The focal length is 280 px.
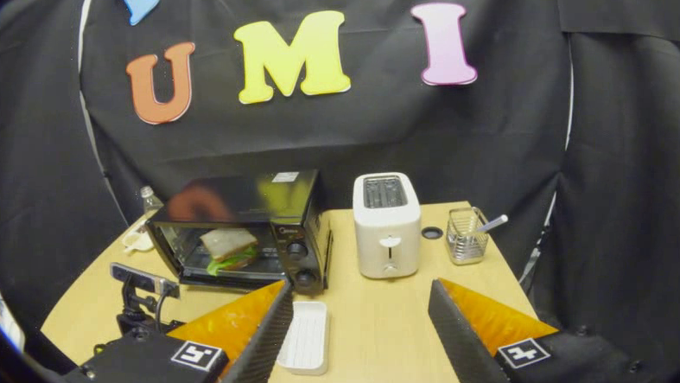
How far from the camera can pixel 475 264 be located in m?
0.532

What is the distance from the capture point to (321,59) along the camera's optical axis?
72.0cm

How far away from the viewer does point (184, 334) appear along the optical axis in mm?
82

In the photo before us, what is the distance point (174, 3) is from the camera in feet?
2.090

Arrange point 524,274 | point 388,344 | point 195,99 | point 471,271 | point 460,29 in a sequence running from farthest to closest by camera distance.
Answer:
point 524,274, point 195,99, point 460,29, point 471,271, point 388,344

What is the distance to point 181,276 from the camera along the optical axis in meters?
0.514

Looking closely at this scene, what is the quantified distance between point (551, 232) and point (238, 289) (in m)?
1.049

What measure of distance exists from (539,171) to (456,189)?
1.041 feet

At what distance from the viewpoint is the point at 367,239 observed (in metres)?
0.499

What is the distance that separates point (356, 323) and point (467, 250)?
0.912ft

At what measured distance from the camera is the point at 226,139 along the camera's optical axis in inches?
33.13

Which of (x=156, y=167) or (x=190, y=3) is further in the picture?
(x=156, y=167)

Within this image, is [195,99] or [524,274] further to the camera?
[524,274]

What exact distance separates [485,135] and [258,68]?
0.732m

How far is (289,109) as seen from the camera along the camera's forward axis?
78.8 centimetres

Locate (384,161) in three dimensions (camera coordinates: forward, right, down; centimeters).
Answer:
(81.0, 13.1, -10.2)

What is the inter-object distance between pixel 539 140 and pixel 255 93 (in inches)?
36.58

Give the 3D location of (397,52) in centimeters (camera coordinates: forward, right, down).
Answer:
(67.9, 16.1, -44.6)

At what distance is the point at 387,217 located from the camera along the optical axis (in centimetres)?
48.2

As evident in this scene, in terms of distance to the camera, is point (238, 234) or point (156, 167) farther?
point (156, 167)

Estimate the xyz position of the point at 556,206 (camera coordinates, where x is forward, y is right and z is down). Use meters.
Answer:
(0.782, 0.784, 0.073)

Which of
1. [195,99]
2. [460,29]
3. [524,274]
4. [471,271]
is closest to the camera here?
[471,271]

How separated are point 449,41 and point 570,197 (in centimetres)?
70.1
